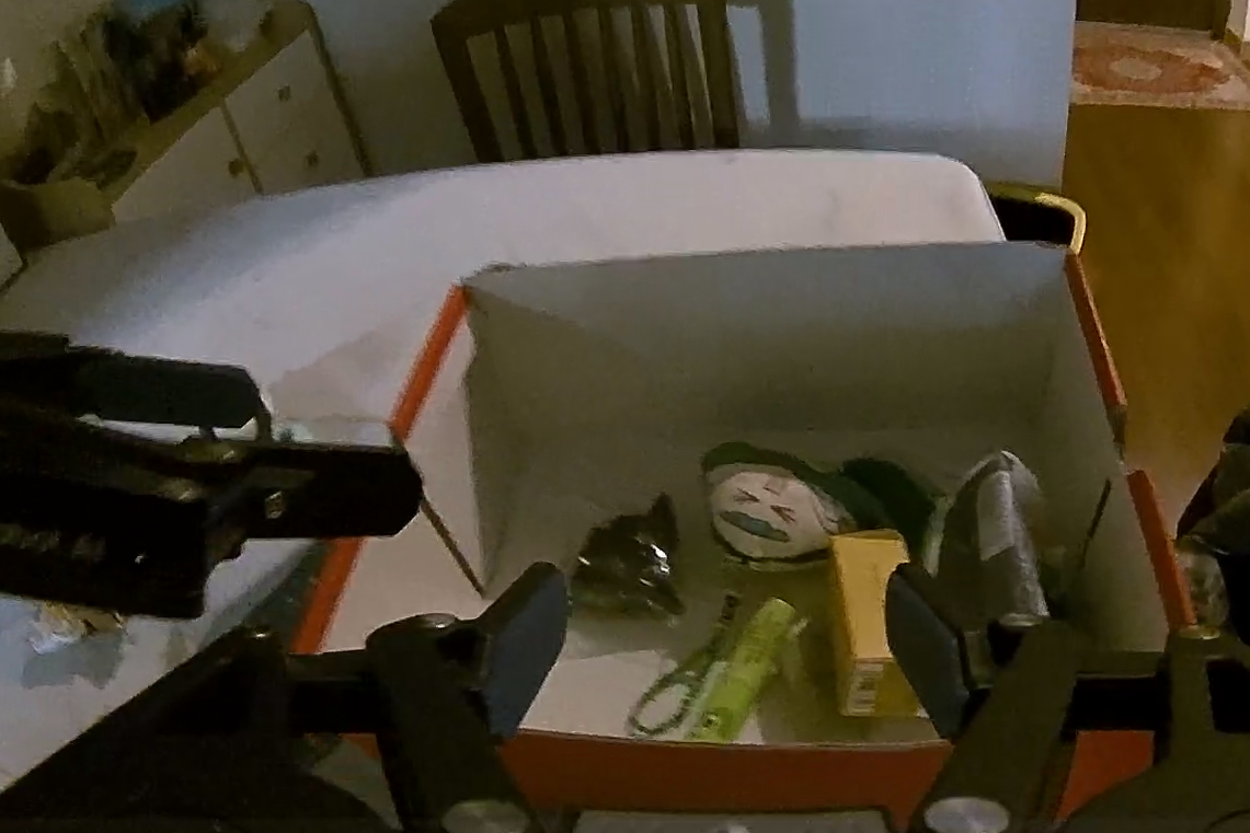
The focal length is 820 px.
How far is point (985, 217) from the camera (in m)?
0.517
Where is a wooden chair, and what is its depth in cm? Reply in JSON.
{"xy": [616, 55], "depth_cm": 114.7}
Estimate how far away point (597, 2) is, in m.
1.065
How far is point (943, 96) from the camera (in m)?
1.230
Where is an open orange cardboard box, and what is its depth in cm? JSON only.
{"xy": [736, 755], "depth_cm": 18.7}
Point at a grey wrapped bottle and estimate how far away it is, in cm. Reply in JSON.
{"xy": [999, 531], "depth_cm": 27.5}
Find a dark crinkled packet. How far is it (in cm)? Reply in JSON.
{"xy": [632, 558], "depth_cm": 33.9}
